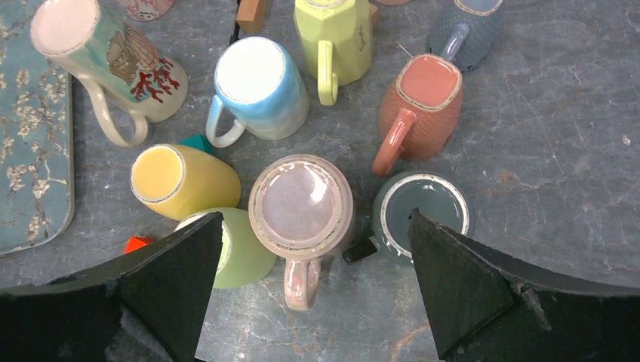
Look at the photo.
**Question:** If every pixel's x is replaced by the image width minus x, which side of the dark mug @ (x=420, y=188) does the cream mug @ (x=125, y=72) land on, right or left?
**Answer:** right

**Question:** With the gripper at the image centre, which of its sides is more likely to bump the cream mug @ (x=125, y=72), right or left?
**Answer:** left

